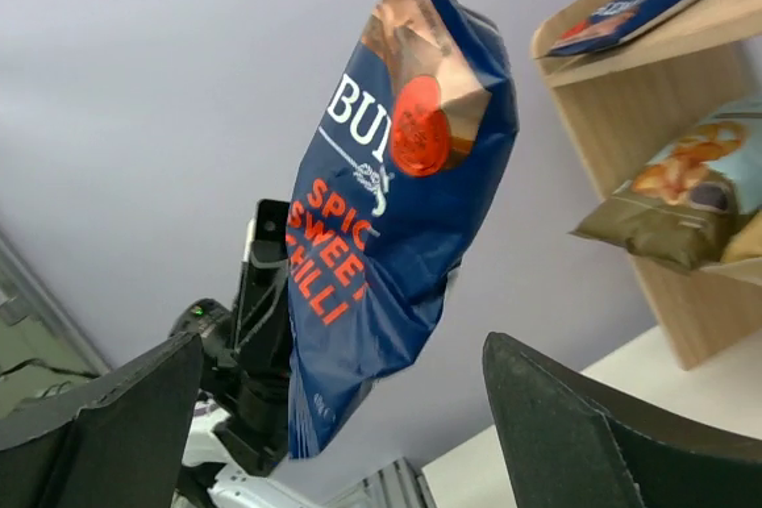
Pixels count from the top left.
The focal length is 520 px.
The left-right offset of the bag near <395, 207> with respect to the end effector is 1.8 cm to the right.
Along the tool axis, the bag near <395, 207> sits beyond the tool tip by 4.5 cm.
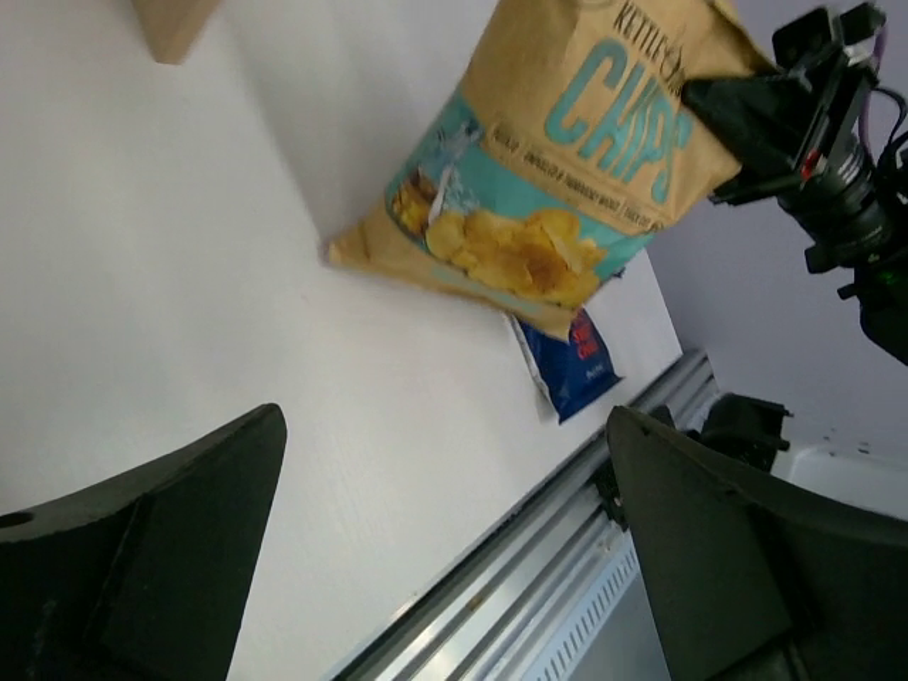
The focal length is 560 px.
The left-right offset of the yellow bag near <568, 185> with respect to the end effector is 6.5 cm to the right.
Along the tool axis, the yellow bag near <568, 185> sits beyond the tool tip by 19.7 cm.
